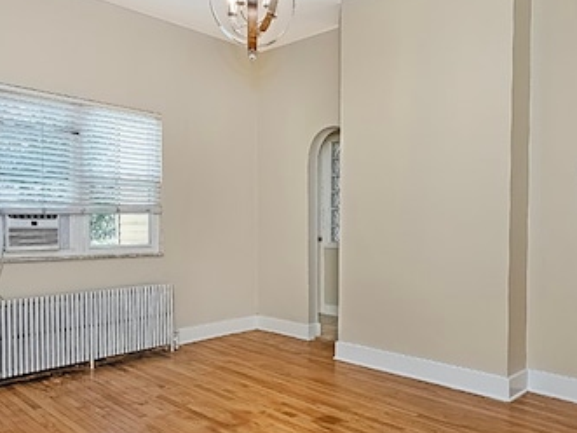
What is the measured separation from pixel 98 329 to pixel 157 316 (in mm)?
580

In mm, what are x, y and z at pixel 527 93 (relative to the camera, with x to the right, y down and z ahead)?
(1798, -920, 3849)

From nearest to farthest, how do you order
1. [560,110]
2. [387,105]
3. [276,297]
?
1. [560,110]
2. [387,105]
3. [276,297]

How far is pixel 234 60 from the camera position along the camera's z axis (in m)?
5.83

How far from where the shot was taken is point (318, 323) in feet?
18.6

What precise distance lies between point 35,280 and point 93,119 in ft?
4.88

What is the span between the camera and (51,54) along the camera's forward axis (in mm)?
4427

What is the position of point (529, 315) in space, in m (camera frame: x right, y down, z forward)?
(1.82, 0.75, 3.83)

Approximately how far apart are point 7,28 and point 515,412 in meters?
4.72

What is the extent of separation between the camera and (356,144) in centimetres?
463

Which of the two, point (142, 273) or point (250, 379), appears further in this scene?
point (142, 273)

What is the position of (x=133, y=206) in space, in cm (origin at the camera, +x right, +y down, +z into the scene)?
(-147, -9, 498)

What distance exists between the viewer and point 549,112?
3.77 m

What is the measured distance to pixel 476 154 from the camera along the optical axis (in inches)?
151

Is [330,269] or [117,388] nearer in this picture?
[117,388]

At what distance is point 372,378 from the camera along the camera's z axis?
13.7ft

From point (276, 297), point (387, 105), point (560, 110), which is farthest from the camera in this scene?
point (276, 297)

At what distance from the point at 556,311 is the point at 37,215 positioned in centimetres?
415

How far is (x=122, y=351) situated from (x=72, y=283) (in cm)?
76

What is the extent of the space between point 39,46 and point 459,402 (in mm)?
4301

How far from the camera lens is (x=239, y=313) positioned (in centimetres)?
585

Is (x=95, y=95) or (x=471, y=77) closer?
(x=471, y=77)

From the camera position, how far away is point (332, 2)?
478 cm
